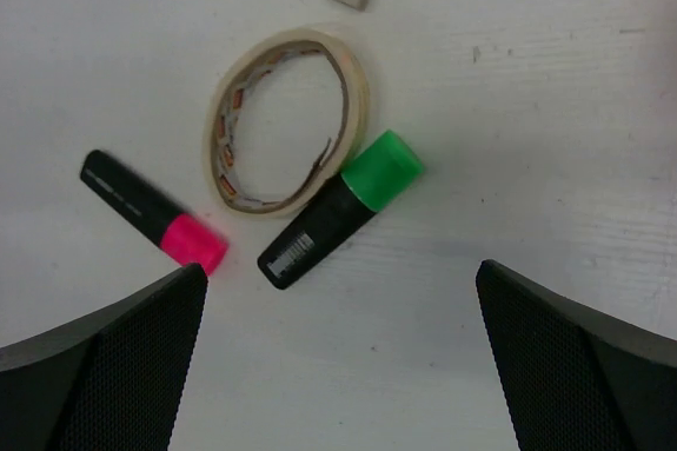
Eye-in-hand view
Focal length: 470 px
How far ahead along the tool axis is the green-capped highlighter near (337, 207) from the TCP?
=> 2.6 in
If the jaws kept going straight ahead, would they pass within 0.8 in of the green-capped highlighter near (337, 207)? Return a boolean.
=> False
